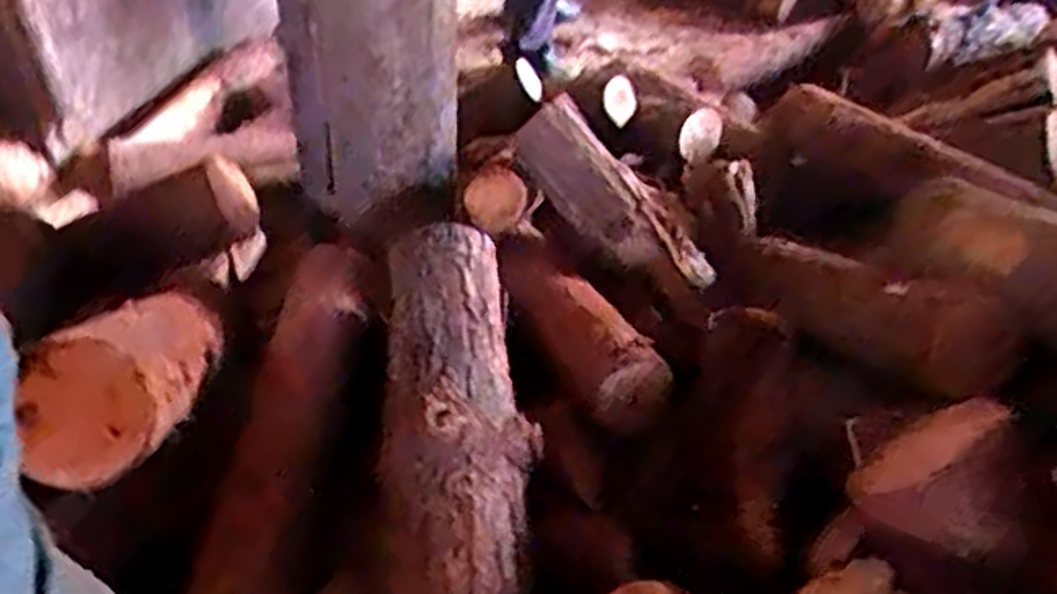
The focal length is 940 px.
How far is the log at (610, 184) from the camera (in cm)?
120.3
